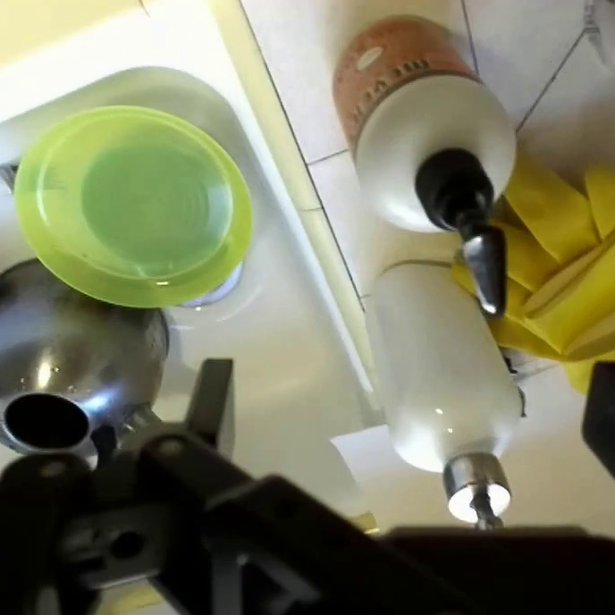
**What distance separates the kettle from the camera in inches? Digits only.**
23.0

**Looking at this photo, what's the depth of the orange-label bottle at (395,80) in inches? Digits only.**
10.9

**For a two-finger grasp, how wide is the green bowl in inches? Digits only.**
7.2

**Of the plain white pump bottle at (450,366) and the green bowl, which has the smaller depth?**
plain white pump bottle

